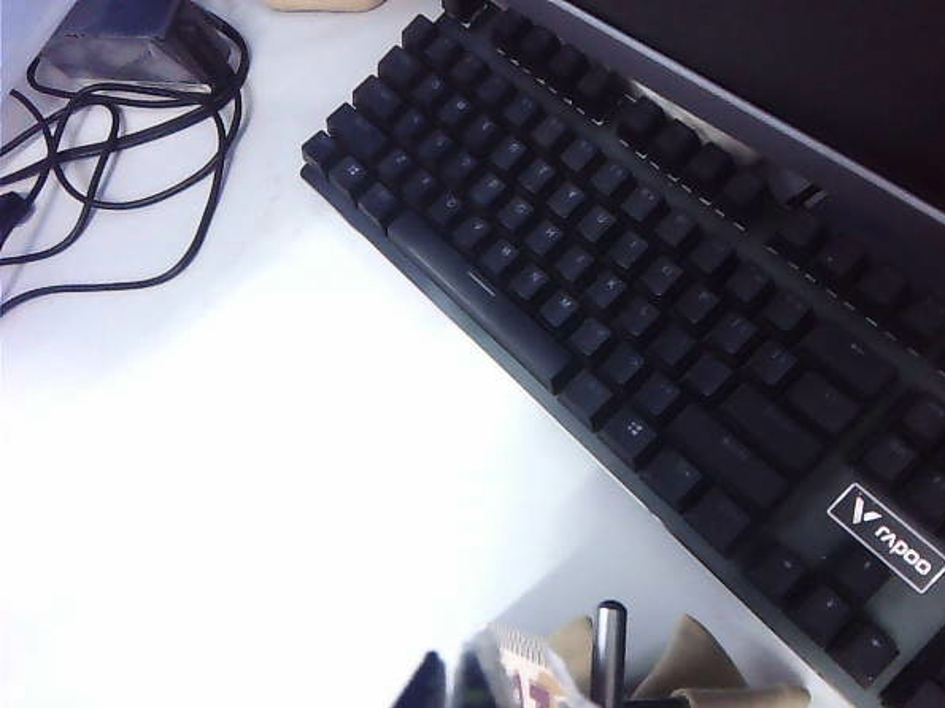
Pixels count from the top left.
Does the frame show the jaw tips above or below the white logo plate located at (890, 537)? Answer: Below
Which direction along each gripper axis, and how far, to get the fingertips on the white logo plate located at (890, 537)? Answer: 140 mm right / 103 mm down / 134 mm forward
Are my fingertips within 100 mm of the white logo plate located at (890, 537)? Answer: No
